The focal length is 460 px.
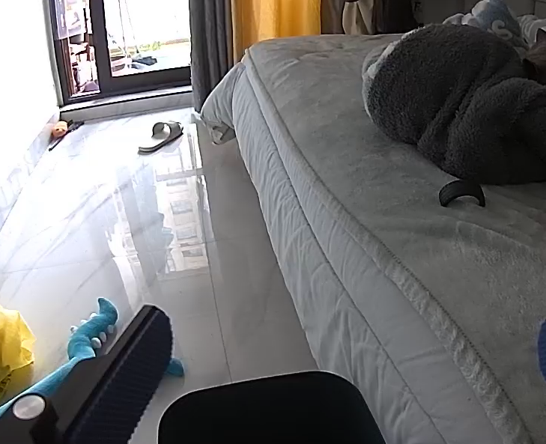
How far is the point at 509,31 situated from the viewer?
29.92 inches

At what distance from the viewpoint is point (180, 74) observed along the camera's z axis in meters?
2.343

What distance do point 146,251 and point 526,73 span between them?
998mm

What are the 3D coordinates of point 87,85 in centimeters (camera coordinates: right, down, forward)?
(-104.1, -71.1, 230.5)

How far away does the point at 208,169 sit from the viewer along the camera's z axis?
1594mm

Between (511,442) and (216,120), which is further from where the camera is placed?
(216,120)

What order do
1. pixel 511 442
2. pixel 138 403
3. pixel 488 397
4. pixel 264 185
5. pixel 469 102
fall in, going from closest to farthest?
pixel 138 403 → pixel 511 442 → pixel 488 397 → pixel 469 102 → pixel 264 185

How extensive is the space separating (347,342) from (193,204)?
101.2 centimetres

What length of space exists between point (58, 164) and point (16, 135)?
0.225 metres

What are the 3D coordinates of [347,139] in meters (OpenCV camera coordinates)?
(0.106, -0.117, 0.642)

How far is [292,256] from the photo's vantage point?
0.649m

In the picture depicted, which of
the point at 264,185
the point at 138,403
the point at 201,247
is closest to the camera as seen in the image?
the point at 138,403

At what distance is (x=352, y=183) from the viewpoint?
0.539 meters

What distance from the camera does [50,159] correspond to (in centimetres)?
179.4

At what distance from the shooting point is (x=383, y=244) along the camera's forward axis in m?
0.433

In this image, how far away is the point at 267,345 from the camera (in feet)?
2.961

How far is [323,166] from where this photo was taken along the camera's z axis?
1.987 ft

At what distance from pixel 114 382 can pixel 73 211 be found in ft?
4.808

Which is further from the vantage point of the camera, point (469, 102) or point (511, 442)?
point (469, 102)

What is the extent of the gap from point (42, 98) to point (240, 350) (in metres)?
1.644

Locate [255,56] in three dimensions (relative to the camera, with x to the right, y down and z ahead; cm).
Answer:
(-5.6, -44.7, 120.0)

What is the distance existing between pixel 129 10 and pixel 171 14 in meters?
0.229
